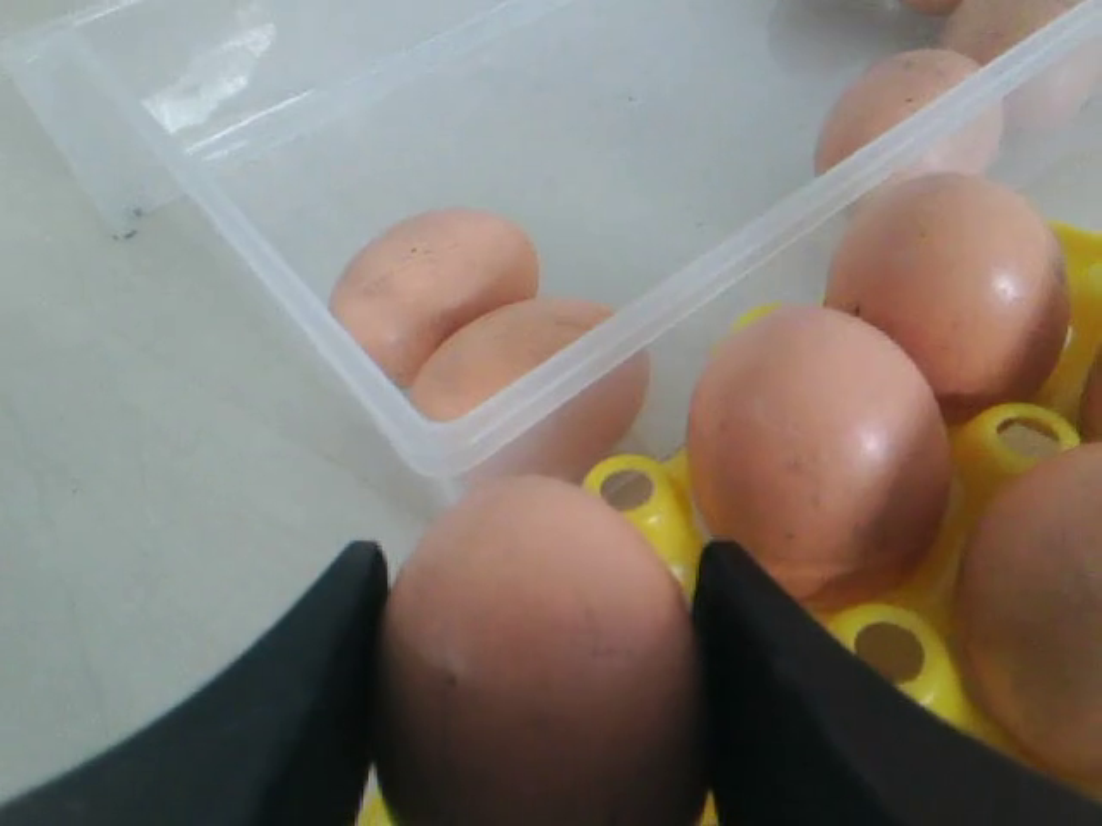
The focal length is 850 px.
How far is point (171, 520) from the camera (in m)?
0.229
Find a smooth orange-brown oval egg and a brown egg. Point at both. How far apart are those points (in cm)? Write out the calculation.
Smooth orange-brown oval egg: at (1027, 601), depth ≈ 13.0 cm
Brown egg: at (538, 696), depth ≈ 8.9 cm
Difference in the image plane ≈ 7.3 cm
Depth difference = 13.0 − 8.9 = 4.1 cm
Straight-line distance = √(difference in the image plane² + depth difference²) = √(7.3² + 4.1²) = 8.4 cm
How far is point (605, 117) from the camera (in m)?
0.315
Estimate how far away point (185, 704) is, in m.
0.079
